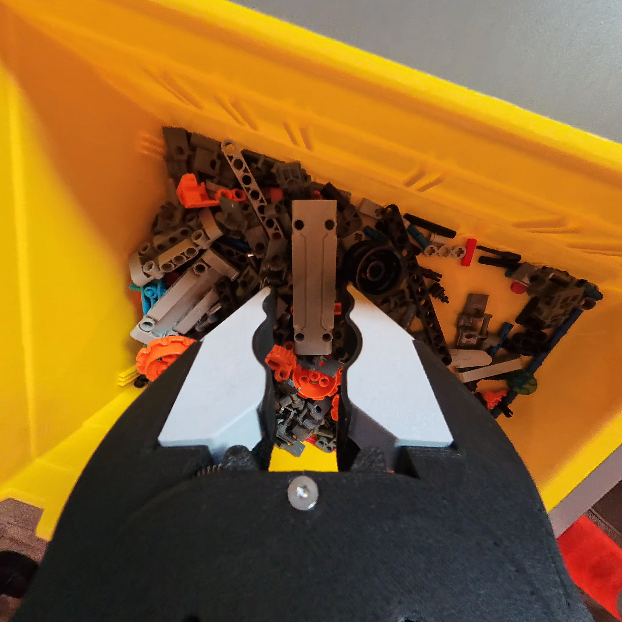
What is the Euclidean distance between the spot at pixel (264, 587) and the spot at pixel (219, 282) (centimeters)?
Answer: Approximately 12.9 centimeters.
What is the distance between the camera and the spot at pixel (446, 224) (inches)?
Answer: Approximately 5.5 inches.
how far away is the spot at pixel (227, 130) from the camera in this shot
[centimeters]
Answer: Approximately 11.3 centimeters.
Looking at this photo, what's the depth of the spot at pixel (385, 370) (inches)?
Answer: Approximately 3.2 inches.
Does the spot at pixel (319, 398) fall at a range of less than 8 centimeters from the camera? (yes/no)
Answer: No.
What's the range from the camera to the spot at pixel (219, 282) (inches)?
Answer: Approximately 5.8 inches.
